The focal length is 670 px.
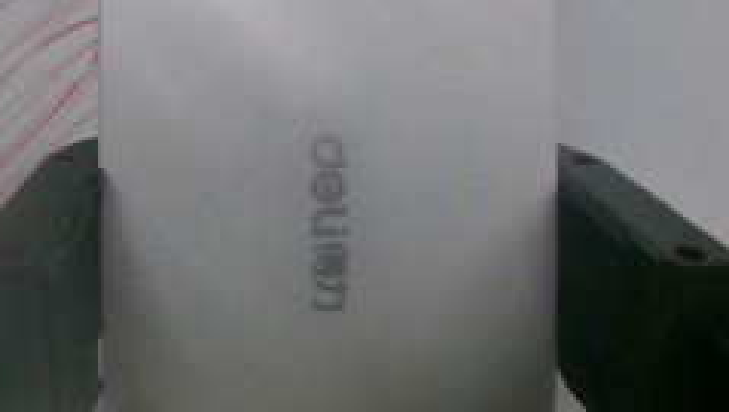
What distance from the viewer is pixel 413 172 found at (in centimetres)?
8.5

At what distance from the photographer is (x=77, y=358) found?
0.074m

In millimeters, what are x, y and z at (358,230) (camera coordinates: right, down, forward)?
(-1, 3, 84)

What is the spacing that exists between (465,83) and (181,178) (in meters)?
0.038

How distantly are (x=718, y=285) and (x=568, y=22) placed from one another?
0.365ft

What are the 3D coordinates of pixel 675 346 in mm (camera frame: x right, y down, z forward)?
(31, 14, 76)

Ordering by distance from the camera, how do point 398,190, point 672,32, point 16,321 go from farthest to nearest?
1. point 672,32
2. point 398,190
3. point 16,321

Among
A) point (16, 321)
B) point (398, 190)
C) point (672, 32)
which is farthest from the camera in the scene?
point (672, 32)

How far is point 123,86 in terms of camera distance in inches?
3.19

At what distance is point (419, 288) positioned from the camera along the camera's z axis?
0.086m

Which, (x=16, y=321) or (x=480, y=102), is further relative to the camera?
(x=480, y=102)

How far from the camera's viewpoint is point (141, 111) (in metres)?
0.081

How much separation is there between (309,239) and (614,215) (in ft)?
0.116

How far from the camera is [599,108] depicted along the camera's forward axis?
0.168 meters

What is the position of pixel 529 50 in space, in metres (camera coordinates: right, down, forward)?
(0.021, -0.020, 0.089)

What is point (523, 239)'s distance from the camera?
89mm

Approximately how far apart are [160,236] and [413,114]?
0.117 feet

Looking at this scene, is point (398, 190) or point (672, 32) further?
point (672, 32)

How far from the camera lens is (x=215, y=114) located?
0.267ft

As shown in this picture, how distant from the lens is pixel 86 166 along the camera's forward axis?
82mm

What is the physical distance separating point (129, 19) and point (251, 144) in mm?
23

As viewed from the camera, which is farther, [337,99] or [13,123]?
[13,123]
